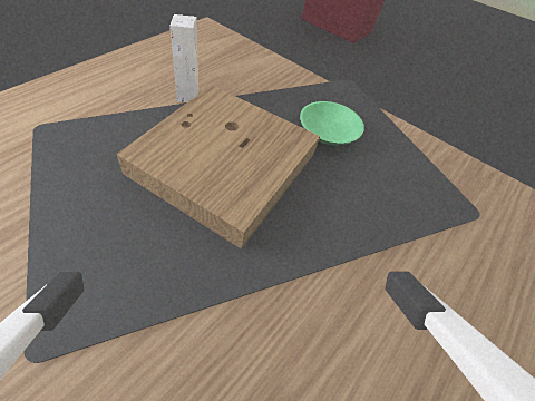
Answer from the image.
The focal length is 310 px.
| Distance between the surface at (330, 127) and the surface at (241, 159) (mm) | 171 millimetres |
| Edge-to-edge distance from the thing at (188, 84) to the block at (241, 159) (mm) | 18 millimetres |
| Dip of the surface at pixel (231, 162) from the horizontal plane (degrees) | 0 deg |
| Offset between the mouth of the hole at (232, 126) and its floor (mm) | 8 millimetres |
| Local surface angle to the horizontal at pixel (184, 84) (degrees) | 90 deg |
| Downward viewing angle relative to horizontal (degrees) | 52 deg |
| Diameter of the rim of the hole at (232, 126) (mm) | 18 millimetres |
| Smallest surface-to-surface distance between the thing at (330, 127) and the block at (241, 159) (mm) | 11 millimetres |
